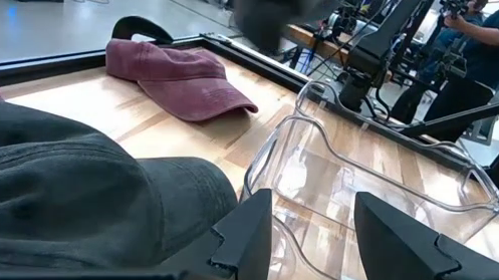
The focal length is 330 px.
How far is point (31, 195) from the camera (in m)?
0.194
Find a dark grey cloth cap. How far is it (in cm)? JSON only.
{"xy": [76, 207], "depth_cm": 20.6}
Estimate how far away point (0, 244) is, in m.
0.175
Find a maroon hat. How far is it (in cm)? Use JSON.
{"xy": [180, 76], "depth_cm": 47.4}
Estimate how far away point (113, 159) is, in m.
0.236
